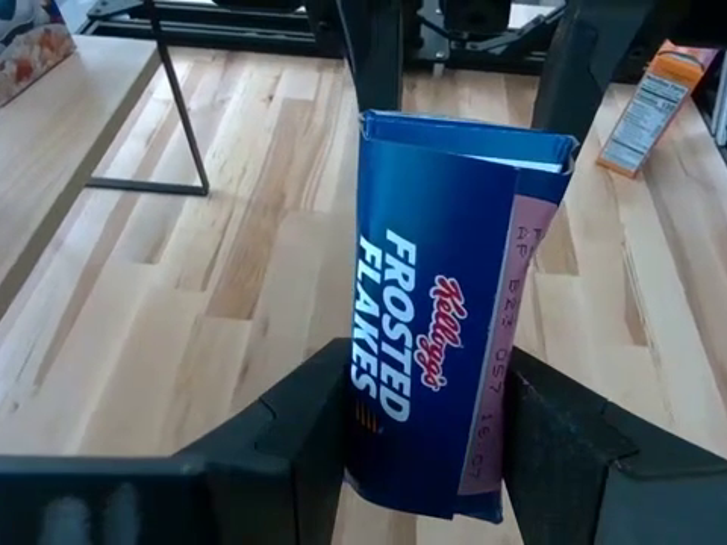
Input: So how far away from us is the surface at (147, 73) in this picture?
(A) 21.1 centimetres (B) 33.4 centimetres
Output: B
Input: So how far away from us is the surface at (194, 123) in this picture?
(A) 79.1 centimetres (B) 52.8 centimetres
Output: B
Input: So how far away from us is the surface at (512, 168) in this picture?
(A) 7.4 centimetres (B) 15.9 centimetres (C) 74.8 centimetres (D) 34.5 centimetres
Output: A
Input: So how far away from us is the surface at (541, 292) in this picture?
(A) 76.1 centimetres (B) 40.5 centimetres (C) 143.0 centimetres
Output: B
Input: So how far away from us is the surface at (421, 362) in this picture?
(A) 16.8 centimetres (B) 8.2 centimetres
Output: B
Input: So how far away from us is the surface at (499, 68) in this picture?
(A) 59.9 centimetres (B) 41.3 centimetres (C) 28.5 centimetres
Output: A
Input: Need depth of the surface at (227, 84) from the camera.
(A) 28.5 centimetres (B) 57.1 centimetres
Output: B
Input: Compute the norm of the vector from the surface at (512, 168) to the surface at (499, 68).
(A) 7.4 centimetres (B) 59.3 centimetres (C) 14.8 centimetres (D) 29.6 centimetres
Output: B
